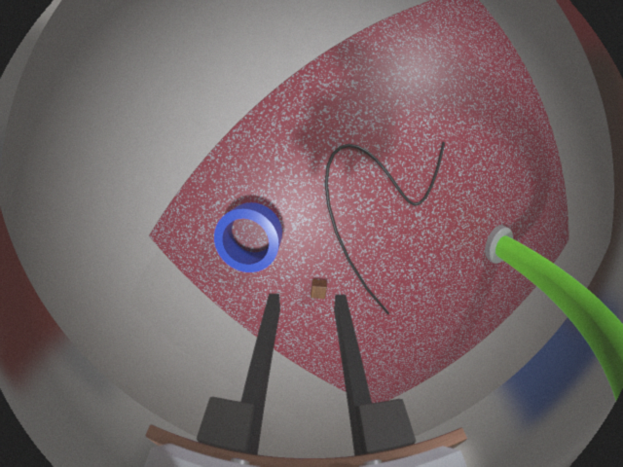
farther item, the cube at [318, 289] vs the point at [315, 136]:
the cube at [318, 289]
distance between the point at [406, 216] and the point at [256, 327]:
385 mm
the point at [475, 293] observed depth:
425 mm
